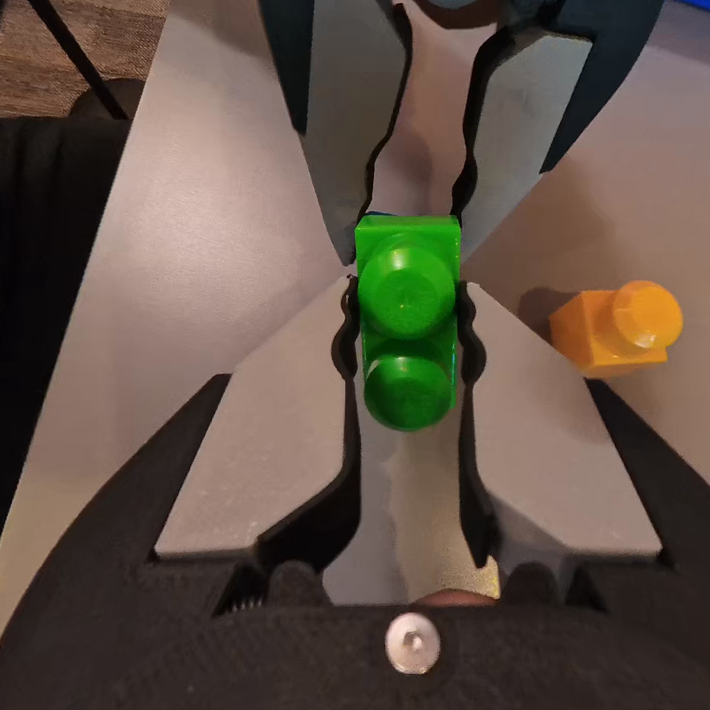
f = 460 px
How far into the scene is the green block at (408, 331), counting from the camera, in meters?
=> 0.12 meters
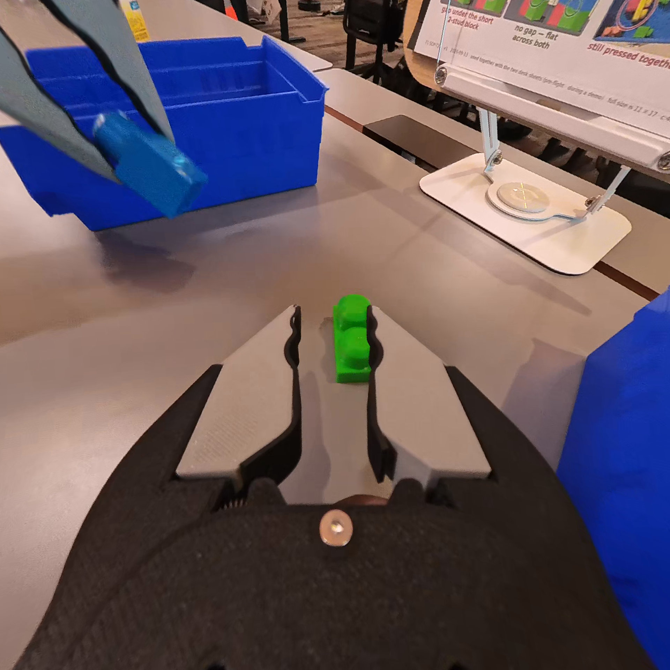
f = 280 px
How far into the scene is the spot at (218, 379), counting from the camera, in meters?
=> 0.09 meters
